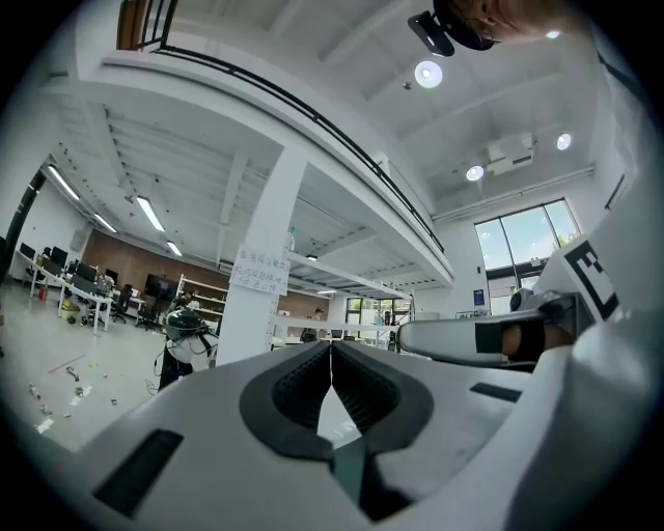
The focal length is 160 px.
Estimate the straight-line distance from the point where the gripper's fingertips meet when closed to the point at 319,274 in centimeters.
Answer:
131.2

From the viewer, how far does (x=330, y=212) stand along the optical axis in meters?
2.17

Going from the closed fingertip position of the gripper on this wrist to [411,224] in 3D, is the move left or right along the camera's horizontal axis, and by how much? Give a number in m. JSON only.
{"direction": "right", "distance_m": 1.213}

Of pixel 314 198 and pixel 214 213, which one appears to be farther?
pixel 214 213

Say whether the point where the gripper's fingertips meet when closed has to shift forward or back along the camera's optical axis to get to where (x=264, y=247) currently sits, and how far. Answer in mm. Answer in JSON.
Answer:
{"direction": "forward", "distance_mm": 703}

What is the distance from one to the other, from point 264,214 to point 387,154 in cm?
388.7

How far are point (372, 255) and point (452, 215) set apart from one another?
12.083 feet

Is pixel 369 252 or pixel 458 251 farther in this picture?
pixel 458 251

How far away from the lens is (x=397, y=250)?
10.009ft

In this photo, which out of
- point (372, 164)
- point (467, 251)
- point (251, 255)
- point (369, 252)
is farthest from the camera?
point (467, 251)

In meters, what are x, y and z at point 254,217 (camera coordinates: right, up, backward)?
(-0.424, 0.264, -0.801)

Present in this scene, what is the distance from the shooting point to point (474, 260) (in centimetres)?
384.9

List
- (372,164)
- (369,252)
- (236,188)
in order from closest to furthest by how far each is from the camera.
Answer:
(236,188) < (372,164) < (369,252)

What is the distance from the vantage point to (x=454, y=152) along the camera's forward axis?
3.16 metres

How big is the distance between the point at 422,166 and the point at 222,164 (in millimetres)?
5040

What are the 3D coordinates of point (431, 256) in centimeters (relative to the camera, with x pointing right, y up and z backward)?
(201.9, 16.1, -285.7)

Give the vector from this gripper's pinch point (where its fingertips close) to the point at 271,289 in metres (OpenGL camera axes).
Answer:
(-0.317, -0.078, -0.666)

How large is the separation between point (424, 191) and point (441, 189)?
0.90 m

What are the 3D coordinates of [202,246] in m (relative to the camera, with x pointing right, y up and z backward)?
(-3.792, 0.543, -3.866)

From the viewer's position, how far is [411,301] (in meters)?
2.06

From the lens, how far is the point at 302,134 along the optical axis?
3.813ft

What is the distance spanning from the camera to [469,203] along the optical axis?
409.8cm

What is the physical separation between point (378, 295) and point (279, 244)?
167.4cm

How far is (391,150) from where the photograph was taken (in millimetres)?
3259

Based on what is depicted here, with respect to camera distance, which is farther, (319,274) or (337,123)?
(337,123)

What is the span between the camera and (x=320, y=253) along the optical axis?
3.31m

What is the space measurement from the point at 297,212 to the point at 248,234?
5.188 ft
